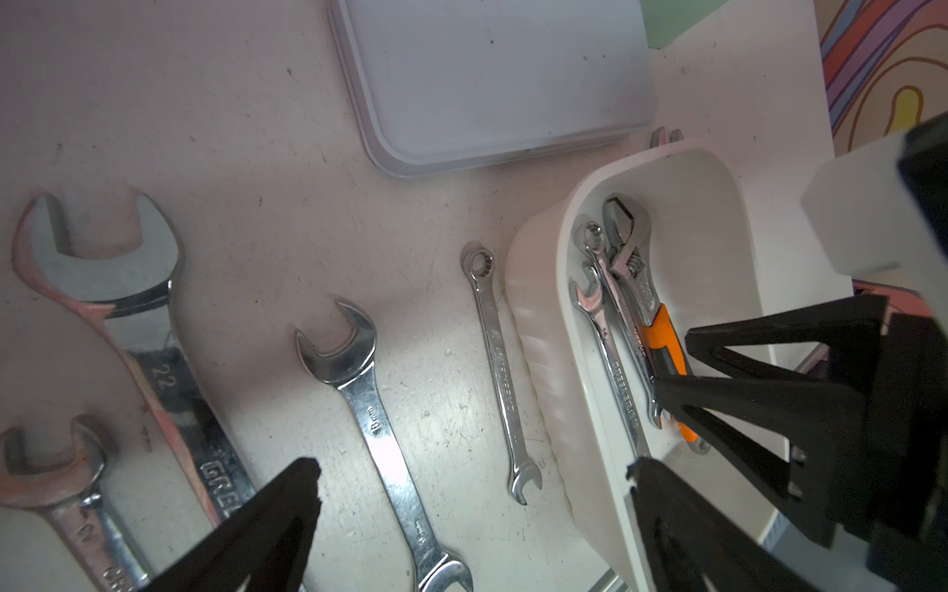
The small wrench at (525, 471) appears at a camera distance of 20.5 centimetres.
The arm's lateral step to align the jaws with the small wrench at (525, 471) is 3.2 centimetres to the right.
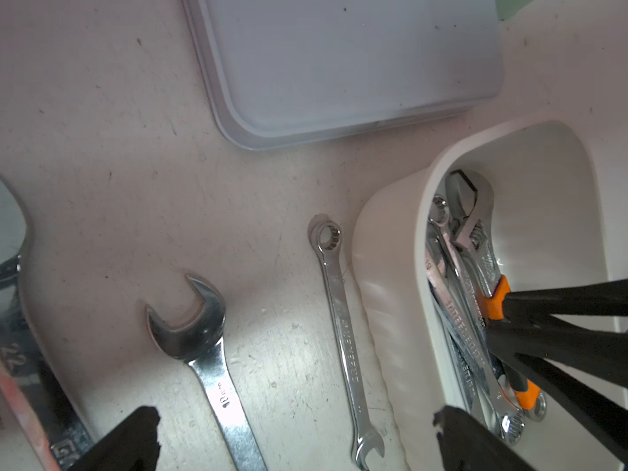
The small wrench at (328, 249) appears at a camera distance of 17.4 centimetres.
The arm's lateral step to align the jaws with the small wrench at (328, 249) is 1.8 centimetres to the right.
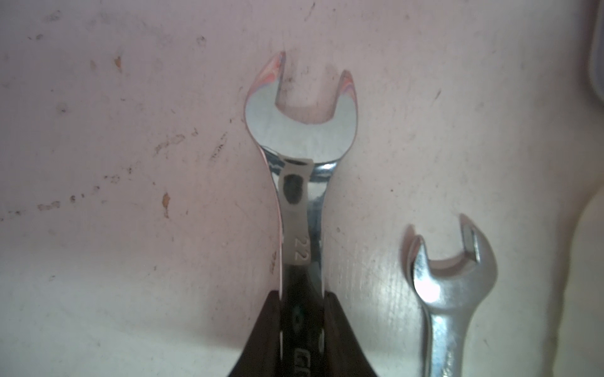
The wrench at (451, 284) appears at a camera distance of 8.9 centimetres.
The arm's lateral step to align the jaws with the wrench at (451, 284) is 6.3 centimetres to the right.
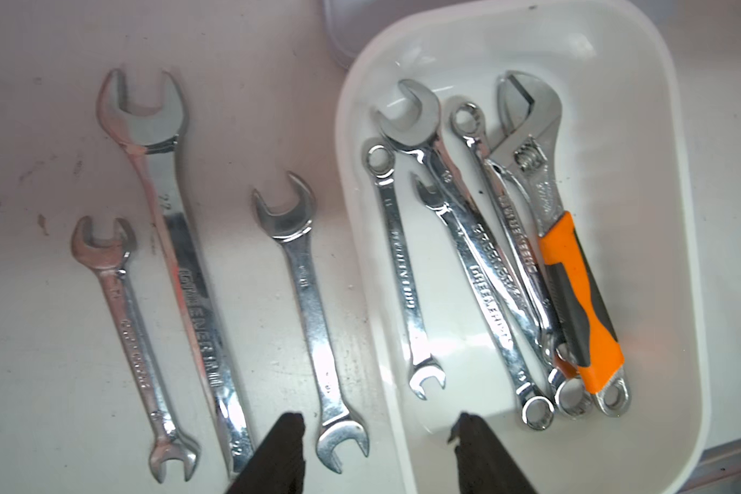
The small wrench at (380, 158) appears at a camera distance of 21.8 centimetres.
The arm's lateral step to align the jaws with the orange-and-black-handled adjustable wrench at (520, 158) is 8.6 centimetres to the right.
